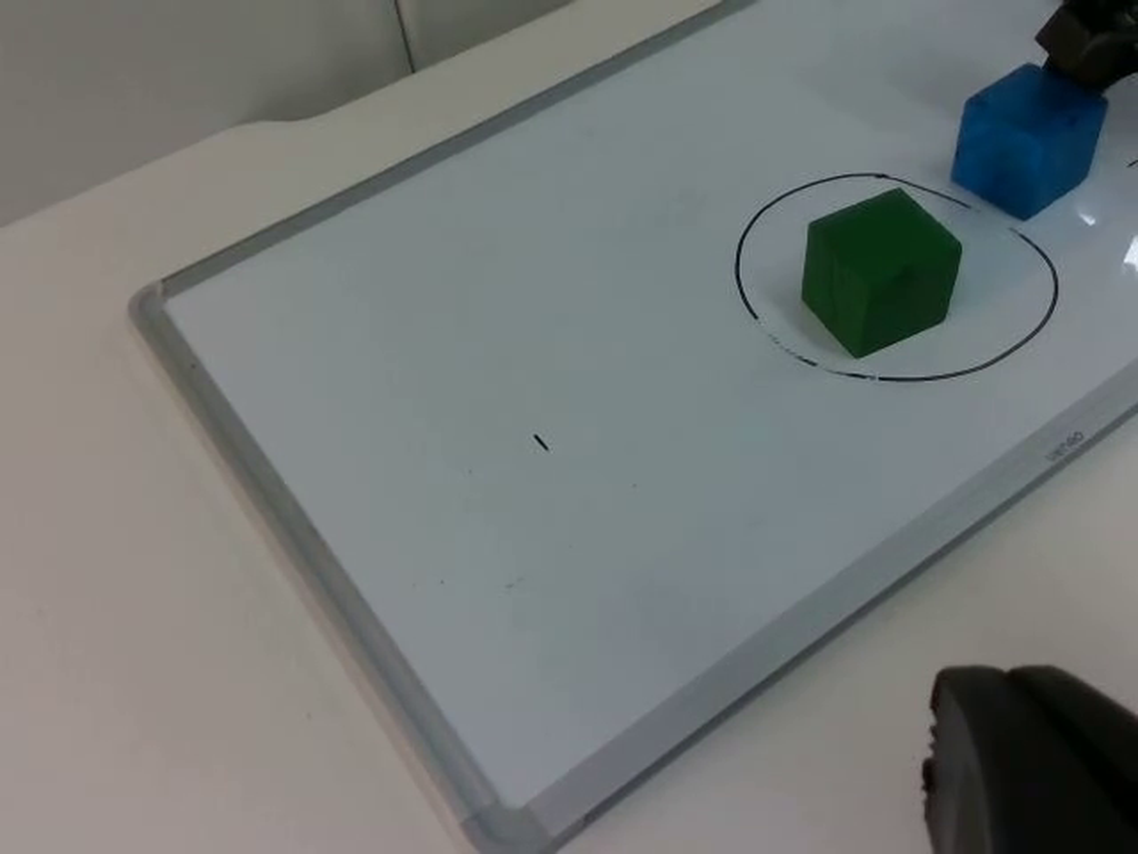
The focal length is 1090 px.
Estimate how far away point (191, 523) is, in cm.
50.2
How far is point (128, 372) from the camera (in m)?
0.573
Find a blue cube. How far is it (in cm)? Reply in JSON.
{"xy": [1030, 141], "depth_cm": 53.8}
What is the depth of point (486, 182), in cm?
64.0
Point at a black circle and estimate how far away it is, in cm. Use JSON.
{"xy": [907, 374], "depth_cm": 50.7}
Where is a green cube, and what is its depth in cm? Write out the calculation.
Location: (881, 271)
Edge pixels: (804, 304), (954, 238)
Size in pixels = √((954 − 804)² + (304 − 238)²) = 164 px
Actual size ≈ 7.4 cm
Distance = focal length × actual size ÷ size in pixels = 1090 × 7.4 ÷ 164 = 49.2 cm
